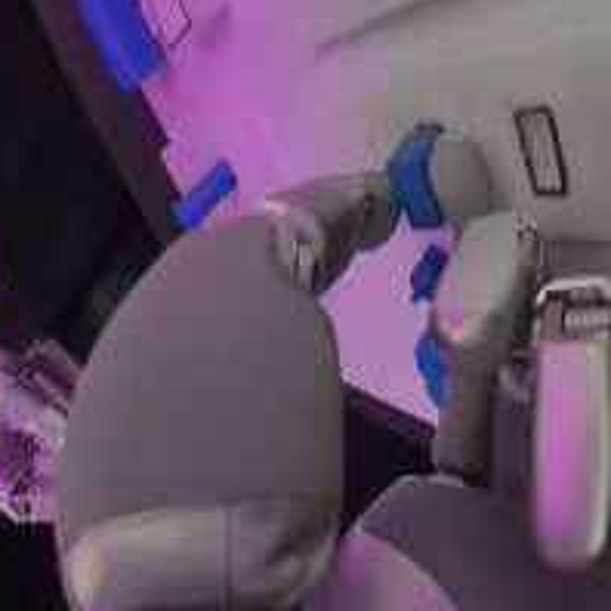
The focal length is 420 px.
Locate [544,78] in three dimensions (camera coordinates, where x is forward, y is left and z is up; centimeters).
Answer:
(8.6, -5.8, 4.6)

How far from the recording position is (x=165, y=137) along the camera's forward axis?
13.22 inches

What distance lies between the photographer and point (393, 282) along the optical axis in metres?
0.208

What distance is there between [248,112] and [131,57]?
9.4 cm

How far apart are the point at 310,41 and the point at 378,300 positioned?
0.124 meters

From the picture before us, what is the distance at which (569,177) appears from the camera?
9.6cm

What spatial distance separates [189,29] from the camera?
168mm

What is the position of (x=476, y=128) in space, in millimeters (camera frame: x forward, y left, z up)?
(110, -49, 42)

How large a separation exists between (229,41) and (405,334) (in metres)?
0.155

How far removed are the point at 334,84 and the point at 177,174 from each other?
212 millimetres

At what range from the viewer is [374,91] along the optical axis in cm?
13.4

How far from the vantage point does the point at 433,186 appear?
0.114 metres

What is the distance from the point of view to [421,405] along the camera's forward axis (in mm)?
287

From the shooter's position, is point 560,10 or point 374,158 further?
point 374,158

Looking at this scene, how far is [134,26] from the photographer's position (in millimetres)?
231

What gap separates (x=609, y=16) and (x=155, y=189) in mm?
457

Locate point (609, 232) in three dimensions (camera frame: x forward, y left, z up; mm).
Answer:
(96, -85, 15)

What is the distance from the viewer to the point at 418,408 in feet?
0.957

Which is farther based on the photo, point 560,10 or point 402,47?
point 402,47

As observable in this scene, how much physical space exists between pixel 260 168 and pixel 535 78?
16.4 cm
